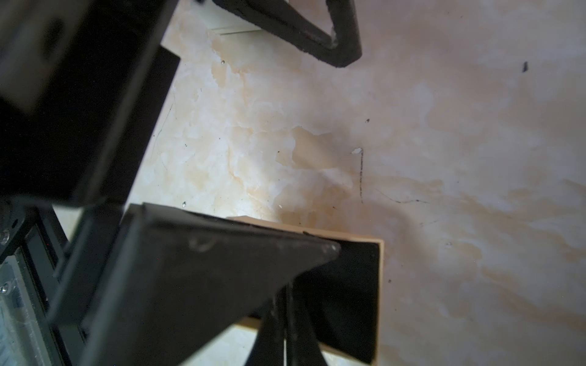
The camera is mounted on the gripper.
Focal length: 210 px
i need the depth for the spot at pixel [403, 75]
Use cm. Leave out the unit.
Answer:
14.0
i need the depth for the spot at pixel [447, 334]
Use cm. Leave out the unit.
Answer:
11.0
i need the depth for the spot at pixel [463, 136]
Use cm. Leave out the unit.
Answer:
12.4
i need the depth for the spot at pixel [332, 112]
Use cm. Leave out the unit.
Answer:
15.1
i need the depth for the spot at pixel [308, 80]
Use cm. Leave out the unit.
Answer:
16.1
